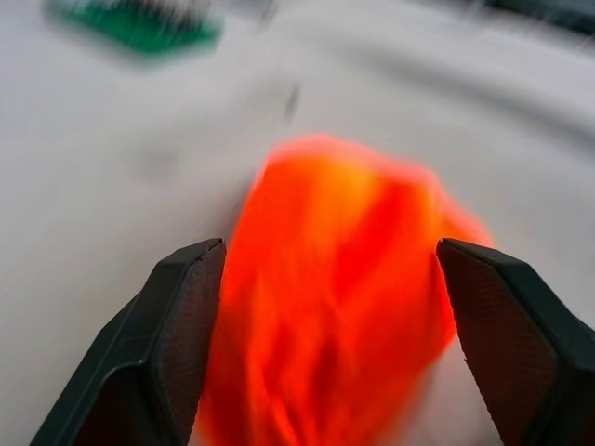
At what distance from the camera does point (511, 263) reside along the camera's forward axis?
0.08m

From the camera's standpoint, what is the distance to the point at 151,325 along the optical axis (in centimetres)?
6.2

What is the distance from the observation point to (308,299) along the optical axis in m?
0.09

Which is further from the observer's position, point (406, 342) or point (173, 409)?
point (406, 342)

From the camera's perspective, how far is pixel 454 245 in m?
0.09

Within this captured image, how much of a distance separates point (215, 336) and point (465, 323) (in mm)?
57

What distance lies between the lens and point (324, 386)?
8.1 cm

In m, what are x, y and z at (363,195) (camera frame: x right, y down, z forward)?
(0.022, -0.010, 0.120)

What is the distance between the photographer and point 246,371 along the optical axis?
7.9 centimetres

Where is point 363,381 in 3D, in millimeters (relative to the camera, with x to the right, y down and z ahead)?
(16, 36, 85)

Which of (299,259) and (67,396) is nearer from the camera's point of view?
(67,396)

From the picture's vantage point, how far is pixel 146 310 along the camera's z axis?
64 millimetres

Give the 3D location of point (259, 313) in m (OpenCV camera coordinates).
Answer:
(-0.009, 0.021, 0.087)

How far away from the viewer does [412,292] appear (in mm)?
96

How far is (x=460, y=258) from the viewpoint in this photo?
0.09m

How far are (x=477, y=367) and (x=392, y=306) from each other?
2.3 cm

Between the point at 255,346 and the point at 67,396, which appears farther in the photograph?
the point at 255,346

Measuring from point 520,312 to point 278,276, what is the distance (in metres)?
0.05

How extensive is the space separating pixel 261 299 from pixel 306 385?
0.02m

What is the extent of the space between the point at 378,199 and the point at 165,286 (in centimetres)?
7.4

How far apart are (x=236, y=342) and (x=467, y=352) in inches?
2.09
